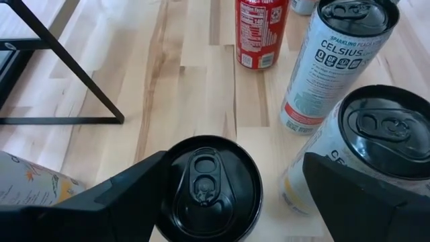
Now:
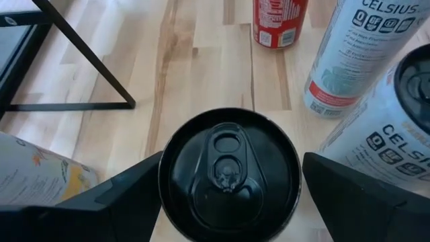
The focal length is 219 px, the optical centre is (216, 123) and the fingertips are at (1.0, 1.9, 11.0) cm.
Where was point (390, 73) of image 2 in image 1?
[337, 108]
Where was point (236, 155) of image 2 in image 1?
[212, 175]
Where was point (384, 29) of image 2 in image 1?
[339, 66]
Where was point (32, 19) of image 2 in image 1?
[30, 45]
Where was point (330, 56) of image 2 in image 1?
[300, 83]
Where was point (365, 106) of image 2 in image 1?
[320, 133]
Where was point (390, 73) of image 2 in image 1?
[336, 108]
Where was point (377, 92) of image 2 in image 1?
[328, 122]
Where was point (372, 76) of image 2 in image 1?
[334, 102]
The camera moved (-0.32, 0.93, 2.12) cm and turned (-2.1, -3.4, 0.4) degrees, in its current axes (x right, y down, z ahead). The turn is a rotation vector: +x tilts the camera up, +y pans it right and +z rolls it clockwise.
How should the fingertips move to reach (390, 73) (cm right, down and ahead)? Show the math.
Same point in image 1: (337, 108)
Lens distortion: small
With the camera's turn undone = (337, 108) rotated by (2.1, 3.4, -0.4) degrees = (355, 98)
Shift in x = 355 - 390 = -35 px
Pixels from centre = 355 - 216 = 139 px
Depth = (focal length · move right - pixels from centre · move ahead) / shift = (219 · (-0.32) - 139 · 2.12) / (-35) = (-70.08 - 294.68) / (-35) = -364.76 / (-35) = 10.4 cm
Right of the camera = (x - centre x) · depth / focal length = (390 - 216) · 10.4 / 219 = 8.3 cm
Down from the camera = (y - centre y) · depth / focal length = (73 - 123) · 10.4 / 219 = -2.4 cm
Offset = (right, down, depth) - fingertips = (8.3, -2.4, 10.4) - (1.0, 1.9, 11.0) = (7.3, -4.3, -0.6) cm
Would closing now pinch that exact spot? no
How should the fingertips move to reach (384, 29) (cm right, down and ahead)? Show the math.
Same point in image 1: (339, 66)
Lens distortion: small
With the camera's turn undone = (339, 66) rotated by (2.1, 3.4, -0.4) degrees = (358, 54)
Shift in x = 358 - 384 = -26 px
Pixels from centre = 358 - 216 = 142 px
Depth = (focal length · move right - pixels from centre · move ahead) / shift = (219 · (-0.32) - 142 · 2.12) / (-26) = (-70.08 - 301.04) / (-26) = -371.12 / (-26) = 14.3 cm
Right of the camera = (x - centre x) · depth / focal length = (384 - 216) · 14.3 / 219 = 11.0 cm
Down from the camera = (y - centre y) · depth / focal length = (29 - 123) · 14.3 / 219 = -6.1 cm
Offset = (right, down, depth) - fingertips = (11.0, -6.1, 14.3) - (1.0, 1.9, 11.0) = (10.0, -8.0, 3.3) cm
Would closing now pinch that exact spot? no
